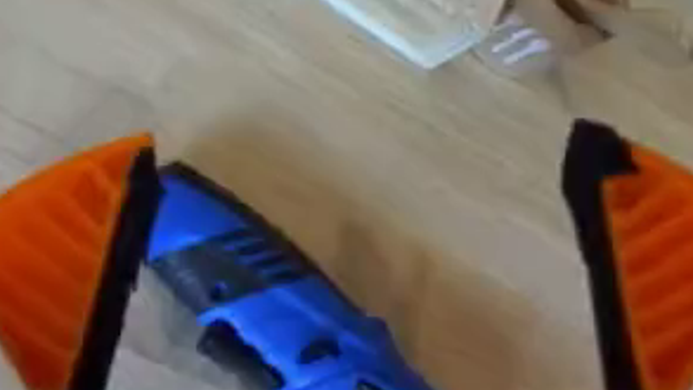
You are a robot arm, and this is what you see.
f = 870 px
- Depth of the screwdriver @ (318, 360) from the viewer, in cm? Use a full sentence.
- The screwdriver @ (318, 360) has a depth from the camera of 33.1 centimetres.
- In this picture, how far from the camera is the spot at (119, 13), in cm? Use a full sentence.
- Relative to the camera, the spot at (119, 13) sits at a depth of 37.2 centimetres.
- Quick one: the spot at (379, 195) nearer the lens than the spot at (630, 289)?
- nope
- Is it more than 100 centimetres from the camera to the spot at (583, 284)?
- nope
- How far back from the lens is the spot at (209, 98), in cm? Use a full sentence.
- The spot at (209, 98) lies at roughly 38.2 centimetres from the camera.
